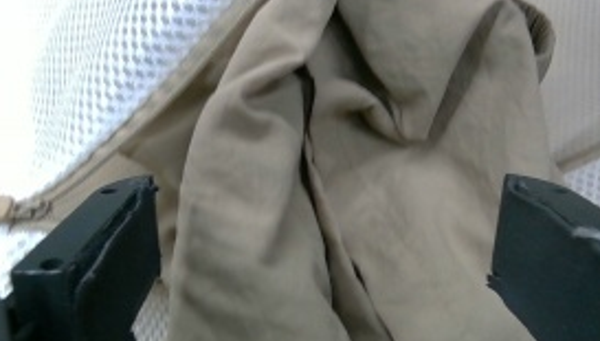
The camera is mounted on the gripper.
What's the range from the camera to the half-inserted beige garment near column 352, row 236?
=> I'd estimate 0.198 meters.
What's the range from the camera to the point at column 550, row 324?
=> I'd estimate 0.083 meters.
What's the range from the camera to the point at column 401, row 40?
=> I'd estimate 0.201 meters.
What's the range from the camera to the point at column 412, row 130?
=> I'd estimate 0.209 meters.
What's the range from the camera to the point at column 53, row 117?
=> I'd estimate 0.190 meters.
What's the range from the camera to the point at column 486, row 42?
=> I'd estimate 0.207 meters.
